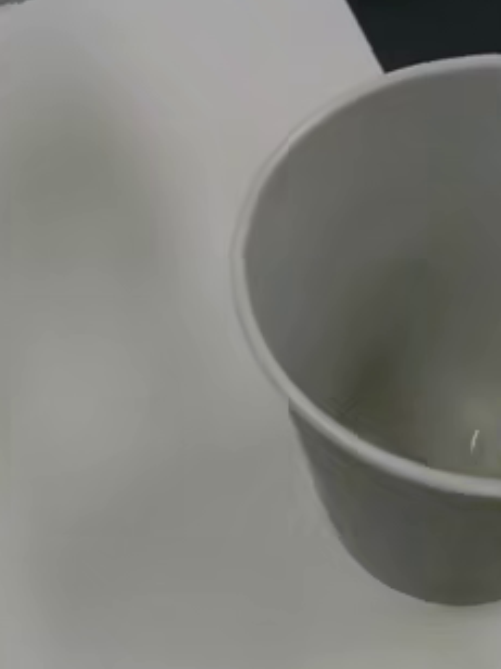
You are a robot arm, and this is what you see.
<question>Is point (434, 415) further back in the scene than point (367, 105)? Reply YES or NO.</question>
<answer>YES.</answer>
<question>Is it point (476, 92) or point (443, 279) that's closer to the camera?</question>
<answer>Point (476, 92).</answer>
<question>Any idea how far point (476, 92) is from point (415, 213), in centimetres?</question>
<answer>7.1 centimeters.</answer>
